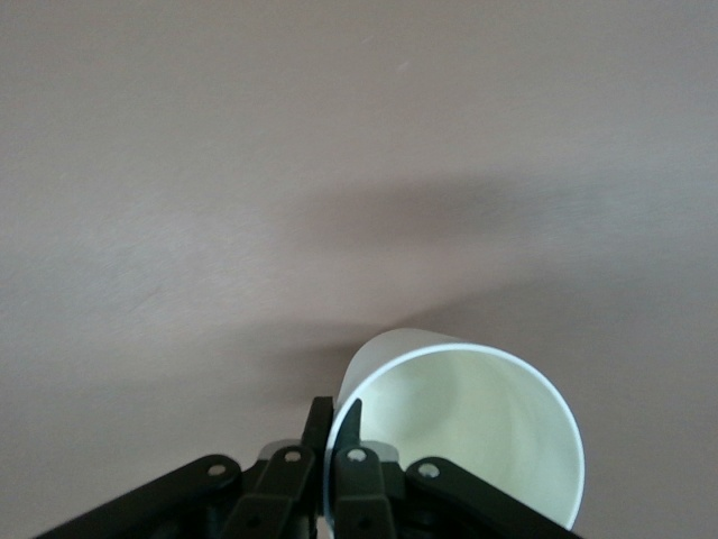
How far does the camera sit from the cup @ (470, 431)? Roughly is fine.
It's 8 inches away.
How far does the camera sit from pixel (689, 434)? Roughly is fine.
It's 9 inches away.
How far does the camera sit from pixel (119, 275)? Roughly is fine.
It's 9 inches away.
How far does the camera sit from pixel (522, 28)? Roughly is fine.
It's 9 inches away.
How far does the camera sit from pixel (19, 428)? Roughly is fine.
It's 9 inches away.
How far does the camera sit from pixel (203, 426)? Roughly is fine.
It's 9 inches away.
